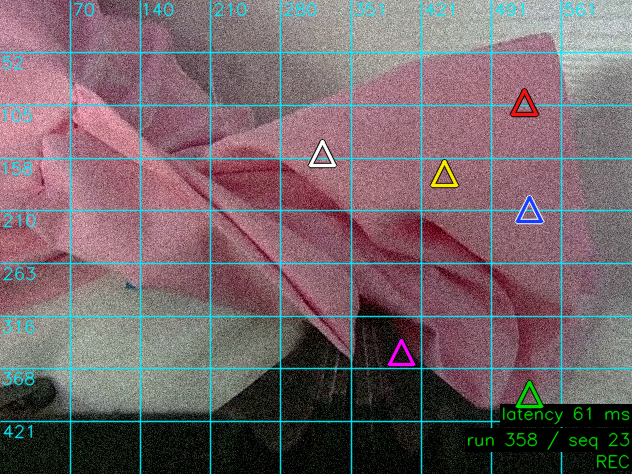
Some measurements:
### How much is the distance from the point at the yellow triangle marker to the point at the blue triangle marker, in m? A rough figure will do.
around 0.03 m

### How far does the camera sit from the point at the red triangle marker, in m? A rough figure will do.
around 0.14 m

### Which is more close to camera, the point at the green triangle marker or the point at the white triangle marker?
the point at the white triangle marker

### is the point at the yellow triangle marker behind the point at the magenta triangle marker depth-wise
yes

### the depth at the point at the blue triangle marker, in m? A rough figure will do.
around 0.15 m

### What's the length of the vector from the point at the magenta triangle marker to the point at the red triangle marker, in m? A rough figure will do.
around 0.08 m

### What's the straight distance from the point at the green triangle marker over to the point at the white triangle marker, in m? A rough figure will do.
around 0.11 m

